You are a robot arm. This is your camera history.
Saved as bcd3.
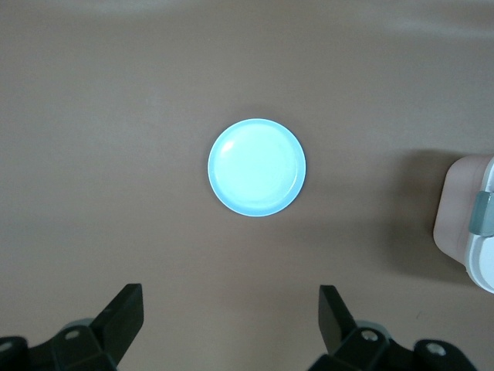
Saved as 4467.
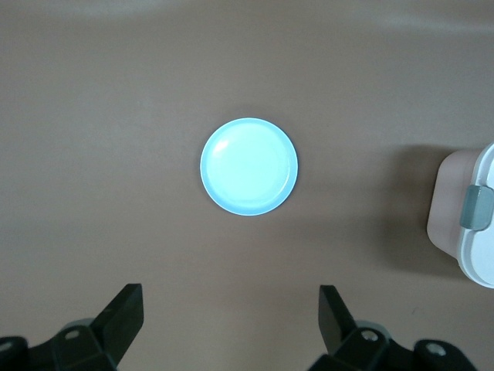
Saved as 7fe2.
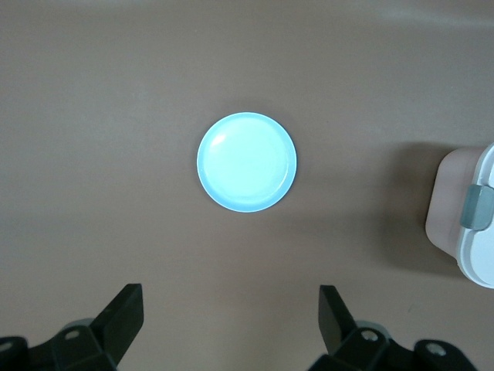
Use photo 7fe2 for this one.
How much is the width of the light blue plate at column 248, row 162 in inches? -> 7.4
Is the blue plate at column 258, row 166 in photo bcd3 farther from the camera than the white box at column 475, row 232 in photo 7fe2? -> yes
